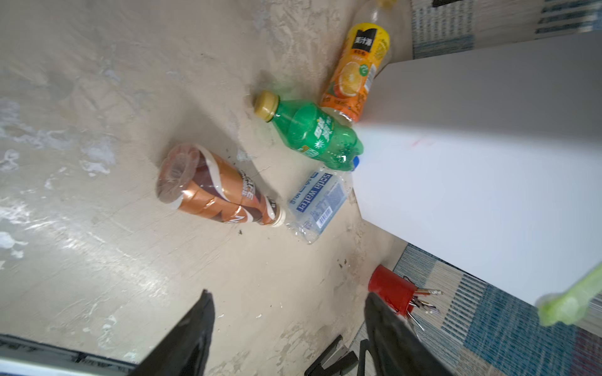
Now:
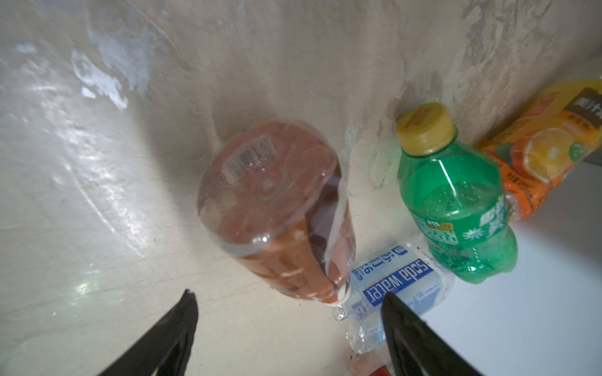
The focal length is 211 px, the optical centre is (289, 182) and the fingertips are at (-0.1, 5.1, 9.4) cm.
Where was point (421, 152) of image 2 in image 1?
[270, 116]
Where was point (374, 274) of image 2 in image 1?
[301, 196]
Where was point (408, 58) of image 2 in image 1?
[239, 74]
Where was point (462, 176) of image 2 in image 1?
[294, 119]
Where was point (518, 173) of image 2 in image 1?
[339, 97]
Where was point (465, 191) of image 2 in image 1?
[300, 125]
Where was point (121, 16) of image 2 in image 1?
[91, 137]
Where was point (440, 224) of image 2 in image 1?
[302, 147]
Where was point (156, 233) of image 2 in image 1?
[153, 226]
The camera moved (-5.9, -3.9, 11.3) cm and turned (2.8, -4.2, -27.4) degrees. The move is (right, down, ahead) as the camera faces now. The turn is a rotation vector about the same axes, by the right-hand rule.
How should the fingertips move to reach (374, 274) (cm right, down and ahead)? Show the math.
Same point in image 1: (301, 196)
Lens distortion: small
With the camera's turn undone = (301, 196) rotated by (-2.8, 4.2, 27.4) degrees = (306, 214)
Parallax in x = 306 - 374 = -68 px
Pixels from centre = 306 - 289 = 17 px
Depth = (focal length * move right - pixels from centre * move ahead) / parallax = (211 * (-5.9) - 17 * 11.3) / (-68) = (-1244.9 - 192.1) / (-68) = -1437 / (-68) = 21.1 cm
Right of the camera: about 8.5 cm
Down from the camera: about 8.6 cm
From the fingertips = (right, down, depth) - fingertips = (8.5, 8.6, 21.1) - (-0.1, 5.1, 9.4) = (8.6, 3.5, 11.7) cm
Between the fingers? no
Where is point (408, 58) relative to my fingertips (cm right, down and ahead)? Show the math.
Same point in image 1: (239, 74)
Lens distortion: small
With the camera's turn undone = (239, 74) rotated by (-2.8, 4.2, 27.4) degrees = (306, 80)
Parallax in x = 306 - 408 = -102 px
Pixels from centre = 306 - 289 = 17 px
Depth = (focal length * move right - pixels from centre * move ahead) / parallax = (211 * (-5.9) - 17 * 11.3) / (-102) = (-1244.9 - 192.1) / (-102) = -1437 / (-102) = 14.1 cm
Right of the camera: about 8.0 cm
Down from the camera: about -7.8 cm
From the fingertips = (right, down, depth) - fingertips = (8.0, -7.8, 14.1) - (-0.1, 5.1, 9.4) = (8.1, -12.9, 4.7) cm
Between the fingers? no
